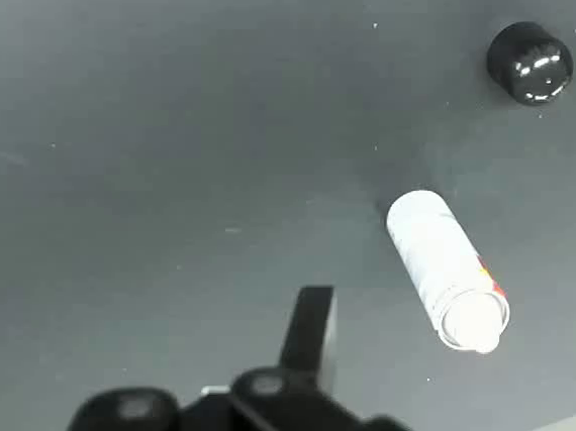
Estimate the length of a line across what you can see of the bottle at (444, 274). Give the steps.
Physical size ≈ 5.1 cm
Opposite edges: (417, 292), (477, 253)
Size in pixels = √((477 − 417)² + (292 − 253)²) = 72 px
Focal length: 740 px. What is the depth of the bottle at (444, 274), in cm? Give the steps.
Depth = focal length × physical size / size in pixels = 740 × 5.1 / 72 = 52.4 cm
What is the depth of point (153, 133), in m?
0.525
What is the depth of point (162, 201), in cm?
55.4
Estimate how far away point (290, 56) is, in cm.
52.1
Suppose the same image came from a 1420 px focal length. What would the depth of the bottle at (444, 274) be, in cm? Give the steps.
Depth = focal length × physical size / size in pixels = 1420 × 5.1 / 72 = 100.6 cm
